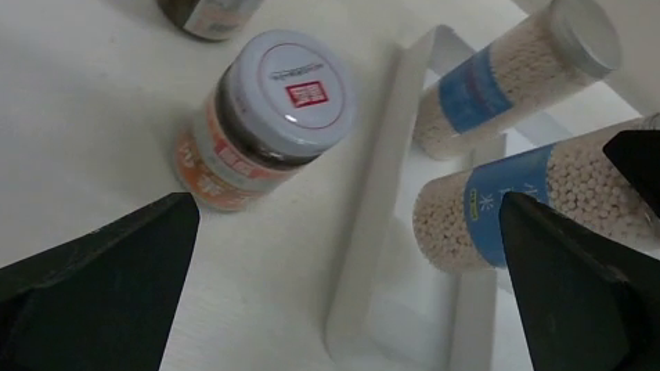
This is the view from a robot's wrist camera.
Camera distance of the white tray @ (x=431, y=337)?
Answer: From the lens, the white tray is about 35.0 centimeters away.
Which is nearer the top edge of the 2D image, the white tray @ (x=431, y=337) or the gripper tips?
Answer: The gripper tips are nearer the top of the 2D image than the white tray @ (x=431, y=337).
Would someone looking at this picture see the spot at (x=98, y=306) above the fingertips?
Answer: No.
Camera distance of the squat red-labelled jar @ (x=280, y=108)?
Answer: From the lens, the squat red-labelled jar @ (x=280, y=108) is about 23.5 centimeters away.
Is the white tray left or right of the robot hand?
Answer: Compared with the jaws, the white tray is off to the right.
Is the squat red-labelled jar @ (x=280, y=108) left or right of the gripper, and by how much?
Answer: Centering the tool tip on the squat red-labelled jar @ (x=280, y=108) calls for a sideways translation of 3.1 centimeters to the left.
